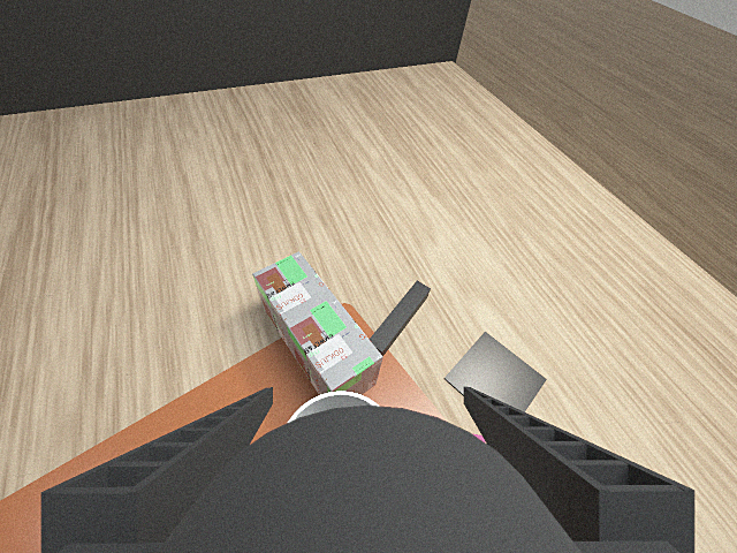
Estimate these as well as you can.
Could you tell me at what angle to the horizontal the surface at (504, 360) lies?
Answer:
0°
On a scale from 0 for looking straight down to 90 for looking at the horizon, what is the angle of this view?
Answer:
37°
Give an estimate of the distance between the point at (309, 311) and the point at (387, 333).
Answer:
3.9 inches
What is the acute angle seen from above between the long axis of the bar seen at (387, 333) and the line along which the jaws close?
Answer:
54°
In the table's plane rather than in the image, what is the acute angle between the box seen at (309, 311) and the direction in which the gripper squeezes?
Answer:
53°
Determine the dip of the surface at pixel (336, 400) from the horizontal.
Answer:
80°
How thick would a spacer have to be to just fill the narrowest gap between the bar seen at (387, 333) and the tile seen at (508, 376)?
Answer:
2.7 inches
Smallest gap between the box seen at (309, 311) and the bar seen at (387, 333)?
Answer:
0.6 inches
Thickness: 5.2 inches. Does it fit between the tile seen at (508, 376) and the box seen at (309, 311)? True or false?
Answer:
False
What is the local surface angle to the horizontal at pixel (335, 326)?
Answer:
0°
